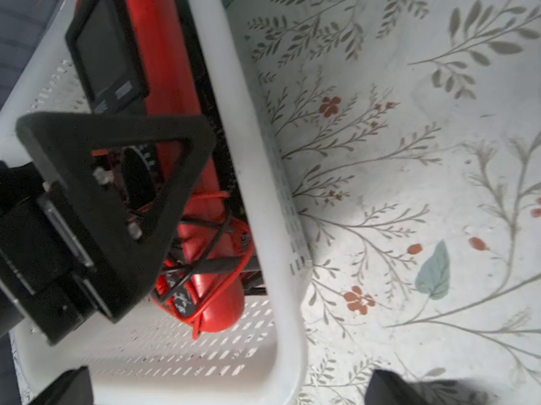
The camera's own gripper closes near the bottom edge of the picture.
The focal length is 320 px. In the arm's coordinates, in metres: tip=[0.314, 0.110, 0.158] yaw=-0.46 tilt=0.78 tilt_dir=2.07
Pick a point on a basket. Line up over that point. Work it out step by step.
Basket: at (284, 320)
Where the gripper would land: (380, 277)
Offset right in the image ~ -0.010 m
Offset up in the image ~ 0.003 m
Image right, in the arm's axes = (cos(yaw), sin(yaw)) = (cos(-0.46), sin(-0.46)) = (0.896, -0.444)
Image up, in the arm's axes = (-sin(yaw), cos(yaw)) = (0.444, 0.896)
Move = offset right * image right + offset up * image up = -0.010 * (0.896, -0.444) + 0.003 * (0.444, 0.896) = (-0.008, 0.007) m
New position = tip + move = (0.314, 0.110) + (-0.008, 0.007) = (0.306, 0.117) m
Distance to move = sqrt((-0.008)**2 + 0.007**2) = 0.011 m
Already lined up (within 0.02 m)? 0.011 < 0.02, so yes
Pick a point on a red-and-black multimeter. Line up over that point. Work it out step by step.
Red-and-black multimeter: at (164, 46)
Where the gripper would land: (380, 277)
Offset right in the image ~ -0.071 m
Offset up in the image ~ 0.120 m
Image right, in the arm's axes = (cos(yaw), sin(yaw)) = (cos(-0.46), sin(-0.46)) = (0.896, -0.444)
Image up, in the arm's axes = (-sin(yaw), cos(yaw)) = (0.444, 0.896)
Move = offset right * image right + offset up * image up = -0.071 * (0.896, -0.444) + 0.120 * (0.444, 0.896) = (-0.010, 0.139) m
New position = tip + move = (0.314, 0.110) + (-0.010, 0.139) = (0.304, 0.249) m
Distance to move = sqrt((-0.010)**2 + 0.139**2) = 0.139 m
Already lined up (within 0.02 m)? 0.139 >= 0.02, so no
